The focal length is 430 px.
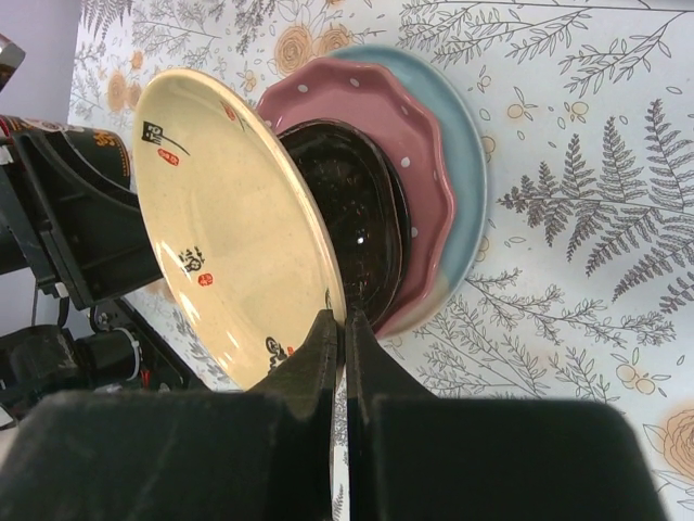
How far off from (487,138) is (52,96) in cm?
61.3

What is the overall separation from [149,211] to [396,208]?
13.4 centimetres

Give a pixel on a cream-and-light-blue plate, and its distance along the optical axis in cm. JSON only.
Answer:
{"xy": [472, 174], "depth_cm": 25.2}

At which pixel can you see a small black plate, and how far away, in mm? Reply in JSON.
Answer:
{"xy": [347, 217], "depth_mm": 275}

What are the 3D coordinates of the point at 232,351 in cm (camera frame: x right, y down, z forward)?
(-5.8, 4.3, 21.6)

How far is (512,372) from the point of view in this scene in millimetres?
263

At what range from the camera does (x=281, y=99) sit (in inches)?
12.40

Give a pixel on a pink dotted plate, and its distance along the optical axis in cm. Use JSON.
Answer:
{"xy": [423, 141], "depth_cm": 25.7}

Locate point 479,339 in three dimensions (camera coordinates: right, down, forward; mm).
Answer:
(85, 47, 273)

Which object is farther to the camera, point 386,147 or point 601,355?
point 386,147

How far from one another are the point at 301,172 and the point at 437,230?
0.10 m

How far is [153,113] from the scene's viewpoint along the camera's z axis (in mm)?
173

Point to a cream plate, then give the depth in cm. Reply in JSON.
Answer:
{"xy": [228, 217], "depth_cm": 19.7}

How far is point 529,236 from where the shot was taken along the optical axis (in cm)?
24.9

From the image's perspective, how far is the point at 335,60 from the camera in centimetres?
27.8

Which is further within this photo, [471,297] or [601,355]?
[471,297]

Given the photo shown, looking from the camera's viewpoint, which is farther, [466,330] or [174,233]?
[466,330]

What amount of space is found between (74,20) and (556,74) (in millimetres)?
618

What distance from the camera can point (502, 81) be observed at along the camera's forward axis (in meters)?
0.25

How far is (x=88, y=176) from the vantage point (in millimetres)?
304

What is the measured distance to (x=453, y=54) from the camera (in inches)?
10.36
